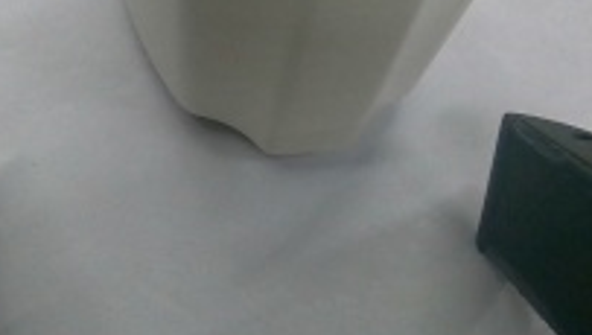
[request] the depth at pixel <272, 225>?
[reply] 10.5 centimetres.
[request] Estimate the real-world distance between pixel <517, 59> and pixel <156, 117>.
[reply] 6.9 centimetres.
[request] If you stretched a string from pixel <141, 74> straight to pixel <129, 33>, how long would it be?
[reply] 0.9 centimetres.
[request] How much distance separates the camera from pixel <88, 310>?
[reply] 9.5 centimetres.
